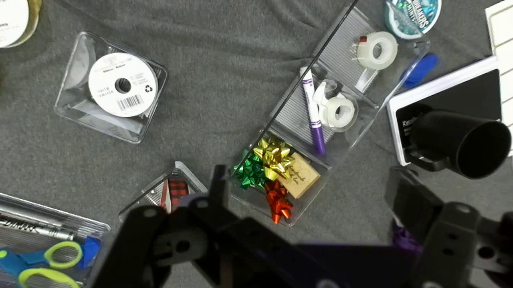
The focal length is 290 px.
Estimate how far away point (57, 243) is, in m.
0.440
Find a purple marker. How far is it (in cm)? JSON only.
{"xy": [307, 81], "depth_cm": 42.3}
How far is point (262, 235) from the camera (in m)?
0.090
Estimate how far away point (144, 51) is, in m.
0.396
